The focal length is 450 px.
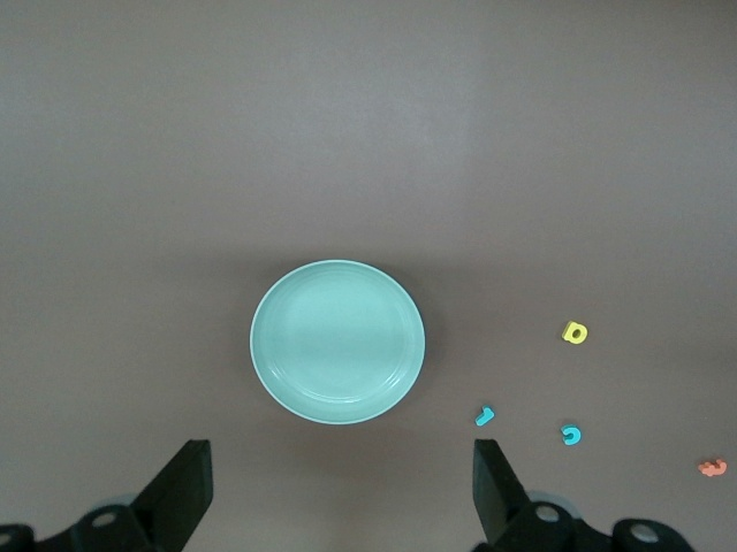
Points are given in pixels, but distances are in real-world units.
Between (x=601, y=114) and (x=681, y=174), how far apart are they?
0.380 ft

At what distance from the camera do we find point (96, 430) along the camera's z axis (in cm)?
55.3

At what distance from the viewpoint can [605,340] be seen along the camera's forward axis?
537mm

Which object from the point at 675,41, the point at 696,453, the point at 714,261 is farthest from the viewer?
the point at 696,453

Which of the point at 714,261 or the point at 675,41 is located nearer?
the point at 675,41

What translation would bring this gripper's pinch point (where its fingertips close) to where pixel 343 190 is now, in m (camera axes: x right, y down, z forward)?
(-0.021, -0.163, 0.329)

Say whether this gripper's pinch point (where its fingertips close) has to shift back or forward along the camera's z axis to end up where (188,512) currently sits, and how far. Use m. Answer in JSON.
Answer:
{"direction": "back", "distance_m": 0.033}

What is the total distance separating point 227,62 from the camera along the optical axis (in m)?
0.46

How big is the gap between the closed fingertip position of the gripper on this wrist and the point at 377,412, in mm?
371

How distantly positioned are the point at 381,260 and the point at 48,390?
1.431 feet

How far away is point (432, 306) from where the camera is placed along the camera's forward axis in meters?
0.52

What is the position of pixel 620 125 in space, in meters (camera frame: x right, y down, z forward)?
(0.270, -0.169, 0.482)

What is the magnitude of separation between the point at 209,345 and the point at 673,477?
2.034 feet

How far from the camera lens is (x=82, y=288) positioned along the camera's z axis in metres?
0.51

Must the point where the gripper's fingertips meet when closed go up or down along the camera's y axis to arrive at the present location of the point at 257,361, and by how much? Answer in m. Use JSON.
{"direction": "down", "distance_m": 0.030}

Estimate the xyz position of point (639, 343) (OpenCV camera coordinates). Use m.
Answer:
(0.325, 0.076, 0.538)

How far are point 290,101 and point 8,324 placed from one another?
1.384ft

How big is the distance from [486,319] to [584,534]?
1.429 ft

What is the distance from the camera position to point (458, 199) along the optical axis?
498 millimetres

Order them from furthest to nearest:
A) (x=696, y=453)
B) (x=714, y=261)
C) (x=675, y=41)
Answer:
1. (x=696, y=453)
2. (x=714, y=261)
3. (x=675, y=41)

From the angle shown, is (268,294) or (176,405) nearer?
(268,294)

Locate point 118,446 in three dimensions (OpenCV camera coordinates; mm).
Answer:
(-321, 210, 559)

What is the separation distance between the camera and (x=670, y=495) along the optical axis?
23.14 inches

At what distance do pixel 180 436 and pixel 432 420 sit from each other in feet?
1.04

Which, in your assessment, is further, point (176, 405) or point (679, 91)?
point (176, 405)

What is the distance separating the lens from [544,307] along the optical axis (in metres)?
0.53

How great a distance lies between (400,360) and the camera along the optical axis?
52.8cm
